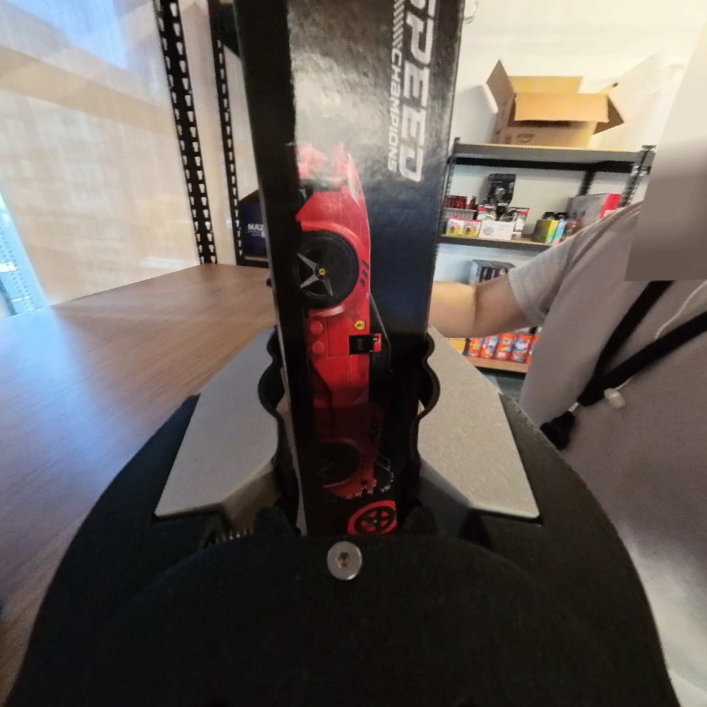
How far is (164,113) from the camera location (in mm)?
662

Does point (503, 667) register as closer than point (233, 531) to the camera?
Yes

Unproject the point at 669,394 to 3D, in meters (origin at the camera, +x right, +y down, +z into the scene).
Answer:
(0.247, 0.032, 0.231)

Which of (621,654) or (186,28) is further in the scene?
(186,28)

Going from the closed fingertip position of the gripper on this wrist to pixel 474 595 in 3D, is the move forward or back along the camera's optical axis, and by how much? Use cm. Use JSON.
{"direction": "back", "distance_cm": 10.7}

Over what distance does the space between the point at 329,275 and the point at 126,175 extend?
0.753m

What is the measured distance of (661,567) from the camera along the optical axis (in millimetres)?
224

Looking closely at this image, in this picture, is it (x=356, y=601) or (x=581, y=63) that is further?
(x=581, y=63)

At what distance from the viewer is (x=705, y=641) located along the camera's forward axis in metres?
0.209

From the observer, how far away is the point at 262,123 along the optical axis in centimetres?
7.3

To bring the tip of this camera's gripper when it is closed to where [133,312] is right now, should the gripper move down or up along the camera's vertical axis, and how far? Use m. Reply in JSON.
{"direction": "up", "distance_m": 0.054}

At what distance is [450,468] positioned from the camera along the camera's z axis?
0.226 feet

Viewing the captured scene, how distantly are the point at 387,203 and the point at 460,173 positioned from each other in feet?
10.267

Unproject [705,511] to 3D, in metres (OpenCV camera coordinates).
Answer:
(0.242, 0.109, 0.204)

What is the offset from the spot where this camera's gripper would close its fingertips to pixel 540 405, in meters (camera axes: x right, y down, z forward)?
(0.221, 0.076, 0.197)

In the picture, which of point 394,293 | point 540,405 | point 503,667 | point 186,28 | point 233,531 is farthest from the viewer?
point 186,28

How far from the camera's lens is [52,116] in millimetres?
468

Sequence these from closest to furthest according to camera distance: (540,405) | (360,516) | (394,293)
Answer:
(394,293) → (360,516) → (540,405)

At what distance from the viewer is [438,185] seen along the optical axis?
88 millimetres

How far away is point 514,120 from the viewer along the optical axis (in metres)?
2.062

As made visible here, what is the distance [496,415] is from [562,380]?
1.003 ft

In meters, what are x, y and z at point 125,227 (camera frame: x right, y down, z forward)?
(-0.471, -0.259, 0.611)

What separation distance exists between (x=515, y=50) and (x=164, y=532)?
3455 millimetres

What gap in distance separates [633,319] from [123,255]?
826 millimetres

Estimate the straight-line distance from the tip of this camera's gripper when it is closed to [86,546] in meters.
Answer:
0.120

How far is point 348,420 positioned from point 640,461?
272 millimetres

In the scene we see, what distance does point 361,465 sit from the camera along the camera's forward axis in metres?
0.134
